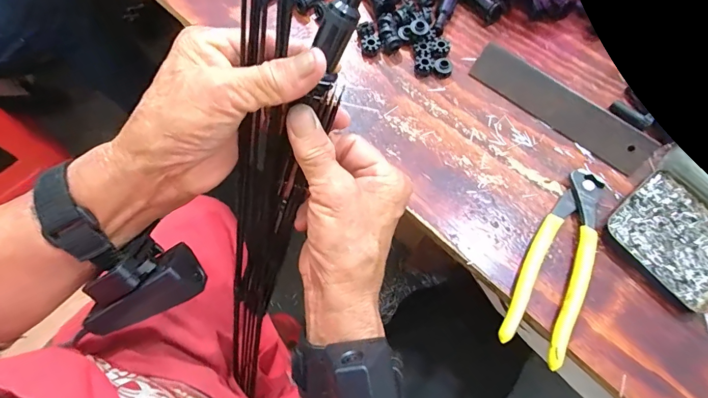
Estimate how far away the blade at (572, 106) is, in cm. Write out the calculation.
Edge pixels: (478, 56), (645, 161)
Physical size across the view ≈ 18.7 cm
Size in the image = √((645 - 478)² + (161 - 56)²) = 197 px
Focal length ≈ 400 px
Depth = focal length · physical size / size in the image = 400 · 18.7 / 197 = 38.0 cm
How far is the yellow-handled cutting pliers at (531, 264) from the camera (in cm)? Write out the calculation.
Edge pixels: (605, 183), (547, 354)
Physical size across the view ≈ 14.5 cm
Size in the image = √((605 - 547)² + (354 - 183)²) = 181 px
Depth = focal length · physical size / size in the image = 400 · 14.5 / 181 = 32.0 cm
